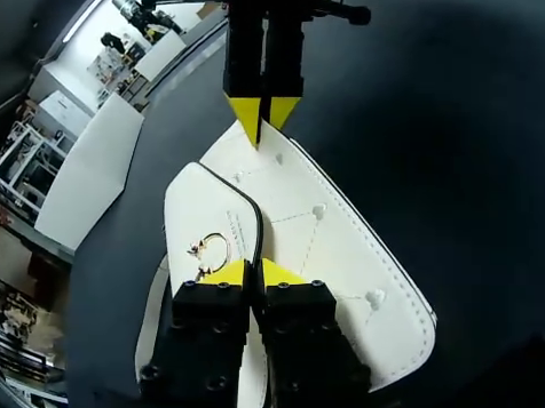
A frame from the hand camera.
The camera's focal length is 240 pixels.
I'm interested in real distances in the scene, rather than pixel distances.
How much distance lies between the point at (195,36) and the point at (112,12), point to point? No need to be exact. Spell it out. four hundred sixty-five centimetres
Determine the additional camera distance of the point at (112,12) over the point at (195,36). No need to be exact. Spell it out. one hundred eighty-nine centimetres
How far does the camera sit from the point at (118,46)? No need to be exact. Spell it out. three hundred sixty-seven centimetres
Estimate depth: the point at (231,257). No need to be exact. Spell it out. fourteen centimetres
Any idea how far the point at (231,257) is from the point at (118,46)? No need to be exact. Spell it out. five hundred ninety-five centimetres
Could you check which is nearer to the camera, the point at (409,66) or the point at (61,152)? the point at (409,66)
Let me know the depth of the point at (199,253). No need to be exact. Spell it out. sixteen centimetres
